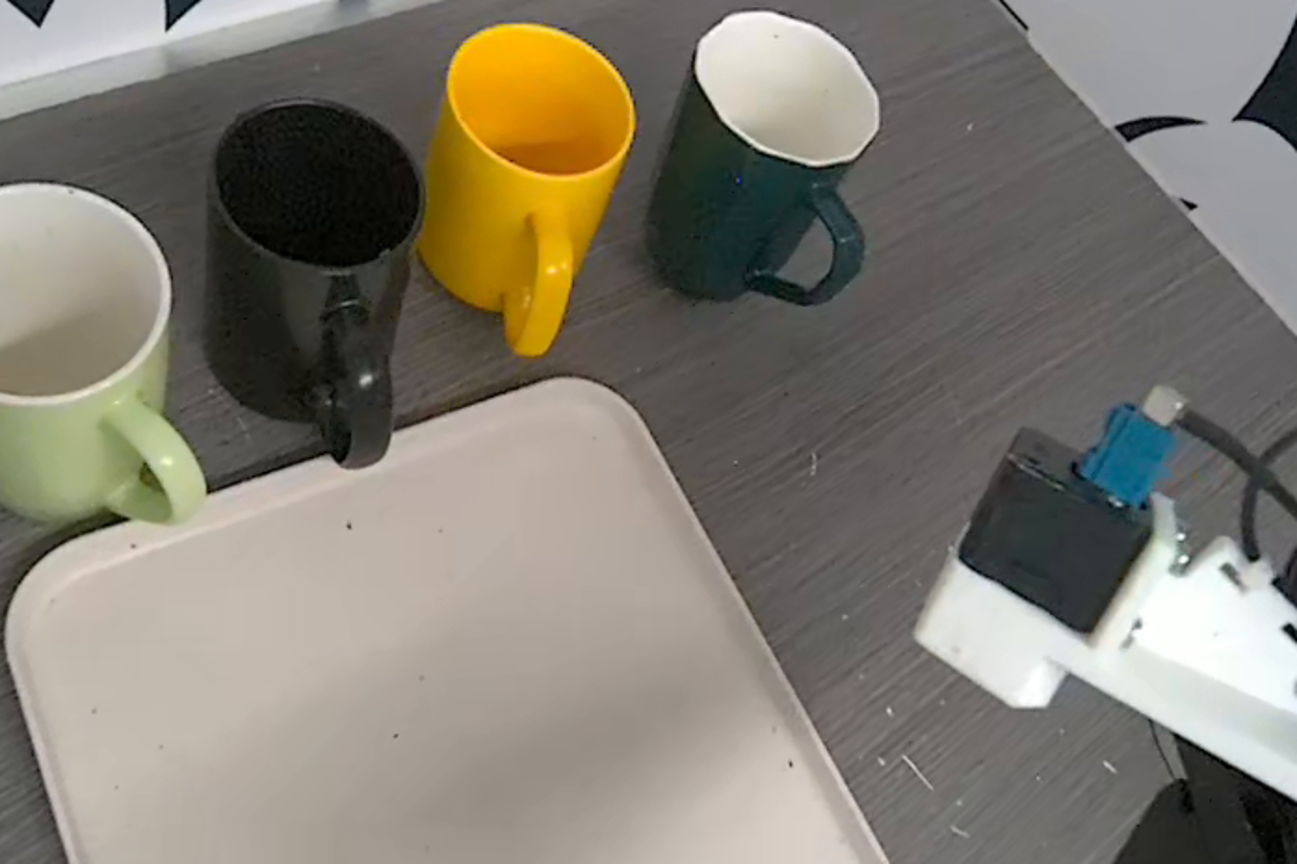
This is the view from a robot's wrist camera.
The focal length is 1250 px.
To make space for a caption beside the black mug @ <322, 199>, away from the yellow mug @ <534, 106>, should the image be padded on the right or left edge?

left

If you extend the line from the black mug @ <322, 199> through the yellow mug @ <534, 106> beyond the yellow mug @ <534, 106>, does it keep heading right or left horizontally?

right

